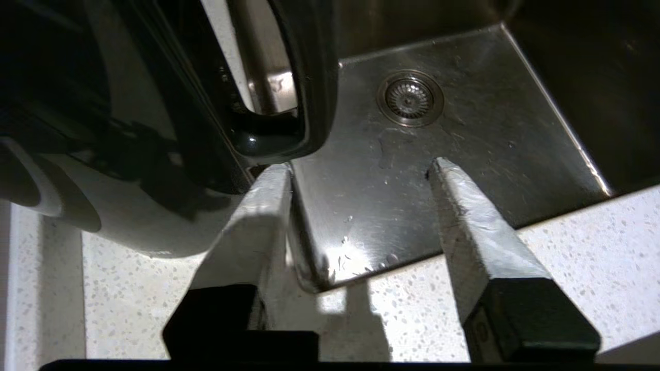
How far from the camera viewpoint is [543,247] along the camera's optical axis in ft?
0.89

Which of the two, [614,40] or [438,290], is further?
[614,40]

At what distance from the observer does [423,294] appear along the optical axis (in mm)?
251

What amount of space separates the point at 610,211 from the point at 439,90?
1.105ft

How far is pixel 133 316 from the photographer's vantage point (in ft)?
0.77

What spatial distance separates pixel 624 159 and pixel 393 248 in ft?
1.17

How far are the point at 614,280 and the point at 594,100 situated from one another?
13.82 inches

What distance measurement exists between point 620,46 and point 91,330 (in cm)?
65.6

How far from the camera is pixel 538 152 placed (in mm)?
529

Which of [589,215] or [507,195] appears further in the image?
[507,195]

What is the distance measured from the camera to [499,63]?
58.1 centimetres

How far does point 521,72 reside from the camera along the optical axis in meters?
0.58

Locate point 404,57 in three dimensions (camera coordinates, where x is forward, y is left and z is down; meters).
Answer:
(0.573, -0.127, -0.226)

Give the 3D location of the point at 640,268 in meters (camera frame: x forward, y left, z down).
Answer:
(0.265, -0.246, 0.063)

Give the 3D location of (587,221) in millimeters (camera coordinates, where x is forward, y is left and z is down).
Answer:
(280, -216, 27)

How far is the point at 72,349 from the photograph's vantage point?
0.21 metres

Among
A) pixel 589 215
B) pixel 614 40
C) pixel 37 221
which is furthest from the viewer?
pixel 614 40

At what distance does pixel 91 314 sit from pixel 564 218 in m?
0.37

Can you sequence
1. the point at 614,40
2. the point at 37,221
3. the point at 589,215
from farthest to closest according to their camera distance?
the point at 614,40 > the point at 589,215 > the point at 37,221

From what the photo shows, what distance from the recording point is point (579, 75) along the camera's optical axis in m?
0.51

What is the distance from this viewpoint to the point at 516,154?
0.53 metres

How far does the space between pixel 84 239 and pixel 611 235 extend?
419 millimetres

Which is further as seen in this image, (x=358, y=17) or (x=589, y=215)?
(x=358, y=17)
